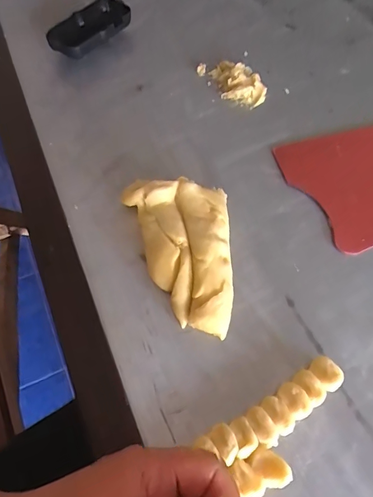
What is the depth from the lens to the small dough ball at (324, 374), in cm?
29.7
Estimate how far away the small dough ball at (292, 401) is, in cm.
28.9
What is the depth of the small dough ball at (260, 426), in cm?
28.1
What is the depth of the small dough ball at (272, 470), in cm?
26.8
